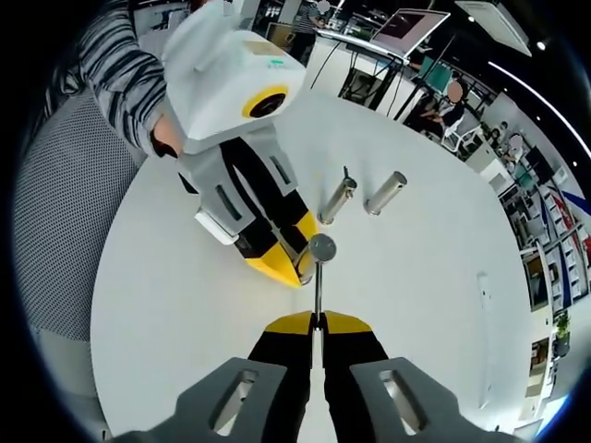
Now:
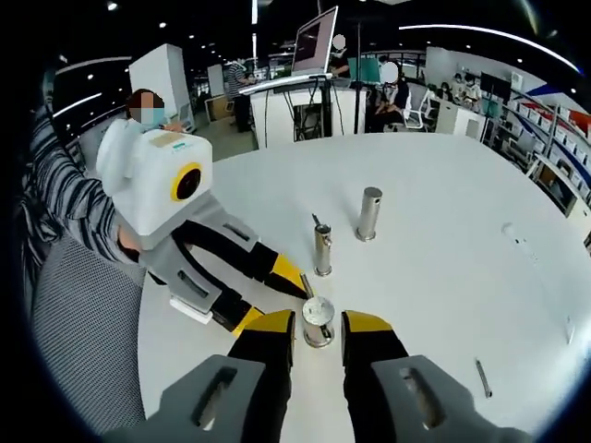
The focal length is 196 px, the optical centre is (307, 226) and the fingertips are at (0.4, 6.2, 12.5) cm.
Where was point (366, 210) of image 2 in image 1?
[385, 188]
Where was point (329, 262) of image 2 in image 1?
[334, 214]
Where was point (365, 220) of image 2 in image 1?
[379, 196]
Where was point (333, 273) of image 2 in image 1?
[332, 226]
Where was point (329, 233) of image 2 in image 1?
[353, 189]
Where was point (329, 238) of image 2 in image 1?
[351, 193]
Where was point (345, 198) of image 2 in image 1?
[368, 169]
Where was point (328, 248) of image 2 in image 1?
[343, 202]
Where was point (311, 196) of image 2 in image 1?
[340, 152]
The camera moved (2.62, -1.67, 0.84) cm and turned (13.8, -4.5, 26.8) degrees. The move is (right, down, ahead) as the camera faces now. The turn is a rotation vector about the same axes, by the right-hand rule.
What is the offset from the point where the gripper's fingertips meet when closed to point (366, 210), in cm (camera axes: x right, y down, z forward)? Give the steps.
Same point in image 1: (385, 188)
Lens distortion: too large to triangulate
Depth ≈ 20.0 cm
Right of the camera ≈ 6.2 cm
Down from the camera ≈ -1.6 cm
From the fingertips = (right, down, depth) - fingertips = (6.2, -1.6, 20.0) - (0.4, 6.2, 12.5) = (5.8, -7.8, 7.5) cm
If I closed now, would that point be between the fingertips? no
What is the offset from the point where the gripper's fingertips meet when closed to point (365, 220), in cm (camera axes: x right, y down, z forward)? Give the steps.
Same point in image 1: (379, 196)
Lens distortion: too large to triangulate
Depth ≈ 20.9 cm
Right of the camera ≈ 6.4 cm
Down from the camera ≈ -0.7 cm
From the fingertips = (right, down, depth) - fingertips = (6.4, -0.7, 20.9) - (0.4, 6.2, 12.5) = (6.0, -6.9, 8.4) cm
If I closed now, would that point be between the fingertips? no
